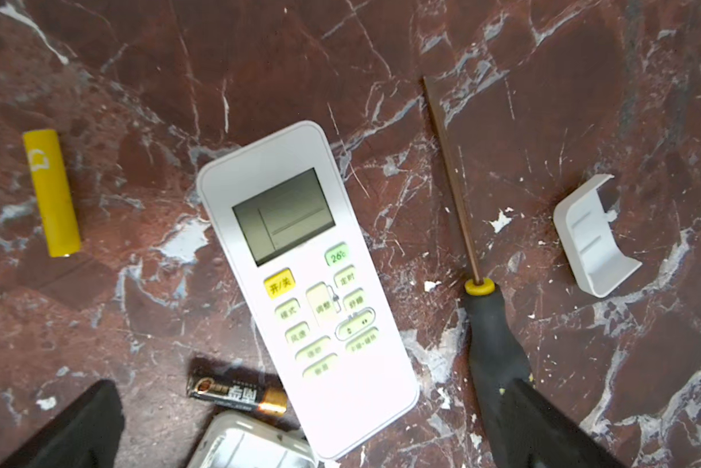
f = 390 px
Given the glossy cylindrical yellow battery near [42, 143] and the white remote near [272, 190], the closer one to the gripper is the white remote.
I need to move sideways to line up with the dark battery near [226, 391], and the move is 33 mm to the left.
The approach-axis offset between the TCP and the dark battery near [226, 391] is 46 mm.
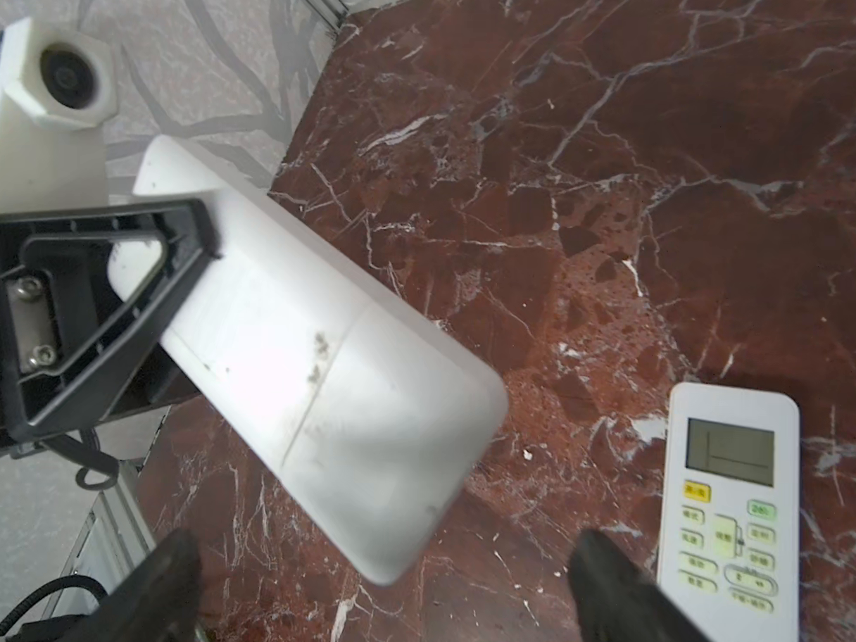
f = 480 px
I need to move sideways to line up with the white remote control near [731, 463], and the move is 182 mm to the right.
The approach-axis offset between the TCP and the white remote control near [731, 463] is 113 mm.
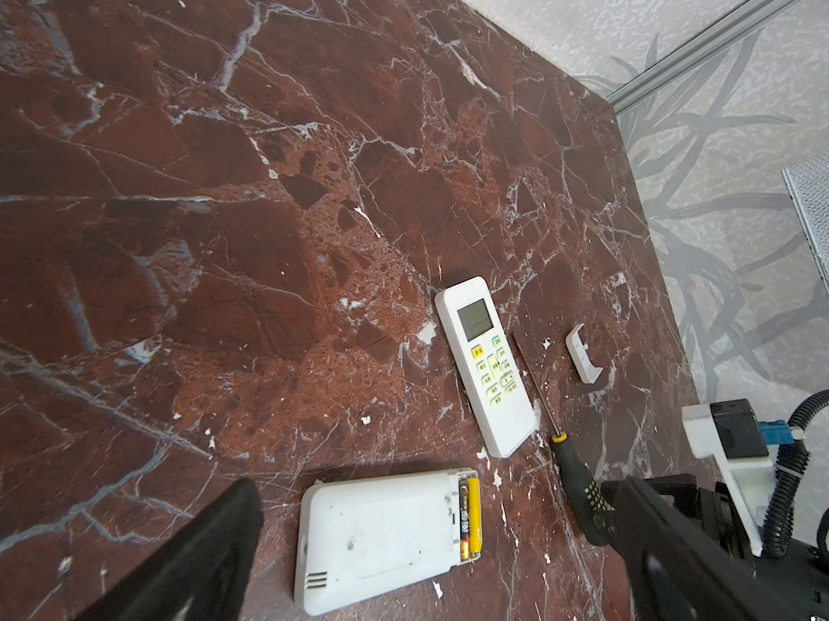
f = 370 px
I need to move sideways to line up with the yellow battery near [475, 486], and the move is 29 mm to the right.
The approach-axis offset between the TCP and the white remote control near [490, 376] is 173 mm.
